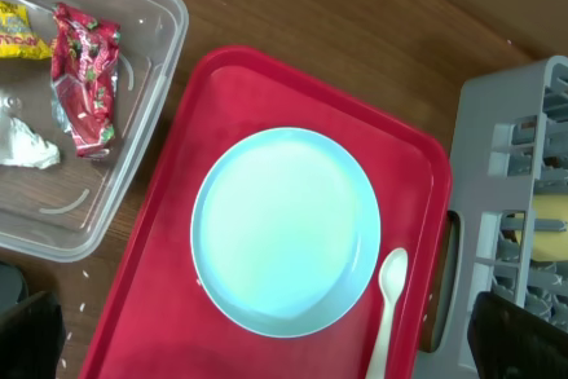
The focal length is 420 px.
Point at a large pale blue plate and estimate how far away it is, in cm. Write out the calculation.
Pixel: (285, 217)
Opposite edges: (285, 128), (285, 336)
Size in pixels = 336 − 128 = 208 px
Physical size ≈ 18.6 cm
Distance = focal length × physical size / size in pixels = 420 × 18.6 / 208 = 37.6 cm
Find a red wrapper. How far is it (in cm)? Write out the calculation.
Pixel: (86, 43)
Opposite edges: (80, 155), (86, 14)
Size in pixels = √((86 − 80)² + (155 − 14)²) = 141 px
Physical size ≈ 10.9 cm
Distance = focal length × physical size / size in pixels = 420 × 10.9 / 141 = 32.5 cm
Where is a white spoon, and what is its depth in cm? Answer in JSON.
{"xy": [393, 267], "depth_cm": 42.4}
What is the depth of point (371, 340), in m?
0.416
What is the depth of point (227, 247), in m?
0.370
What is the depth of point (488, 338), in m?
0.088
